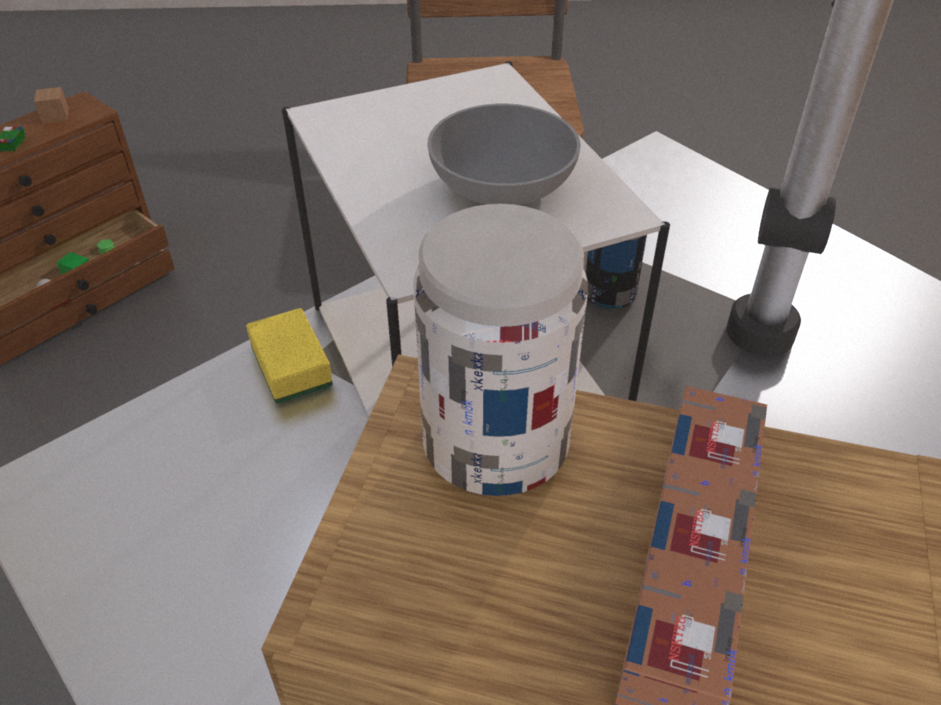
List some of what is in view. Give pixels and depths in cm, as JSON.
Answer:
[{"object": "box", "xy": [697, 557], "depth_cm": 42.4}, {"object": "sponge", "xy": [289, 355], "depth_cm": 93.6}]

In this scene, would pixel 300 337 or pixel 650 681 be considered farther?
pixel 300 337

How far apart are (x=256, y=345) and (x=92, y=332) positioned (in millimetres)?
1589

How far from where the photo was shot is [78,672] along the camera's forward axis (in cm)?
72.5

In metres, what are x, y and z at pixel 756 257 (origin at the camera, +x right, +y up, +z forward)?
(0.354, 0.118, 1.105)

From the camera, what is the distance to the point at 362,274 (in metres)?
2.504

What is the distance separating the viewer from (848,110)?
2.580 feet

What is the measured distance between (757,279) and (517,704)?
648mm

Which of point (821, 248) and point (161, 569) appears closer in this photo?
point (161, 569)

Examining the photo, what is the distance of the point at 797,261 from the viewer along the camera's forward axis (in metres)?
0.904

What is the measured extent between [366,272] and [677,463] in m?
2.106

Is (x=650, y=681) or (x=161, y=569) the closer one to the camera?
(x=650, y=681)

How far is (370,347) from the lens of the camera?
0.985 m

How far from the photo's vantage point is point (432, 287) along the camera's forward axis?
0.411 m

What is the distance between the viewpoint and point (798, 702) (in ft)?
1.360

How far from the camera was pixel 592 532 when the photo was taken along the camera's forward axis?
0.481 meters

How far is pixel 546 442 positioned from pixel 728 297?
0.648m

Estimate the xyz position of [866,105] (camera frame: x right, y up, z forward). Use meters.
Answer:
(1.404, 0.878, 3.164)
